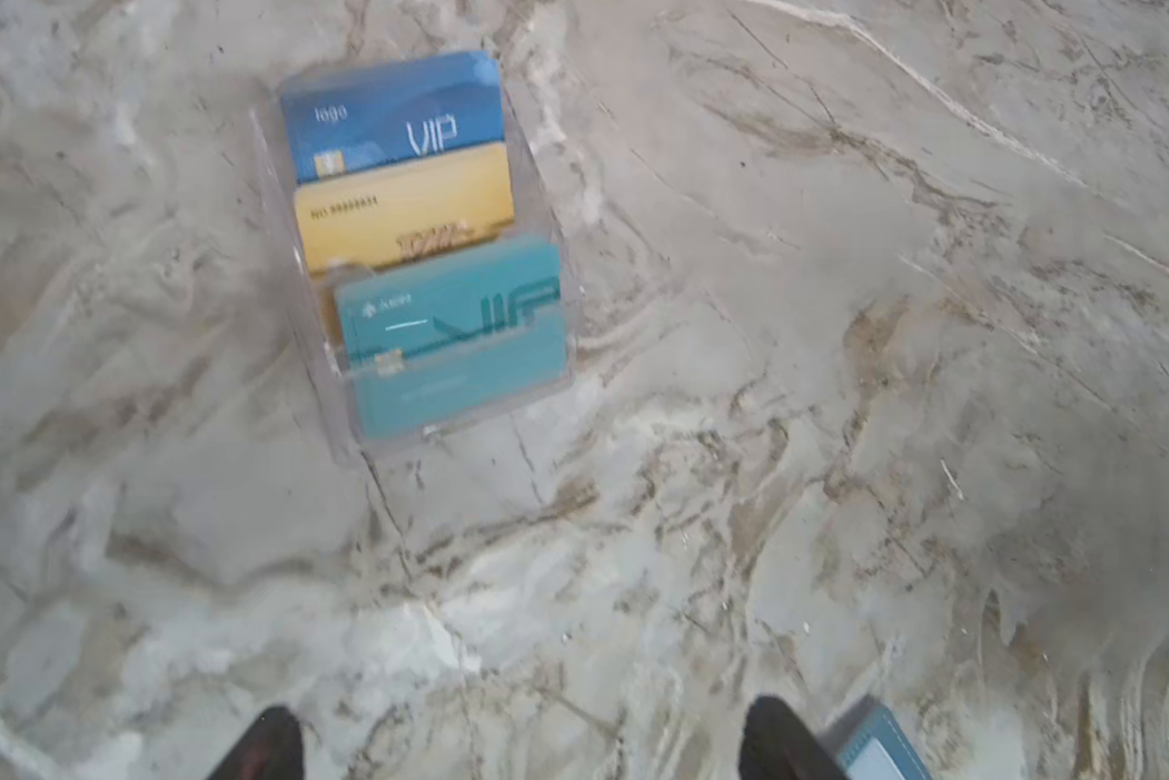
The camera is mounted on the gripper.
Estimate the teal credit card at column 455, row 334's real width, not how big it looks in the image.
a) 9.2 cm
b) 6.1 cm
b) 6.1 cm
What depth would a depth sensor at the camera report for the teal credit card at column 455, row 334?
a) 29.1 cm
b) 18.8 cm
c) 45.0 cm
a) 29.1 cm
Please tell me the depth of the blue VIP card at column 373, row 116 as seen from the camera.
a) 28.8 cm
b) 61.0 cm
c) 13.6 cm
a) 28.8 cm
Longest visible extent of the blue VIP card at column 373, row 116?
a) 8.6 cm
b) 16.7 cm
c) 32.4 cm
a) 8.6 cm
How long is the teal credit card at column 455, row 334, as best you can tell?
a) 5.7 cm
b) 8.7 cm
b) 8.7 cm
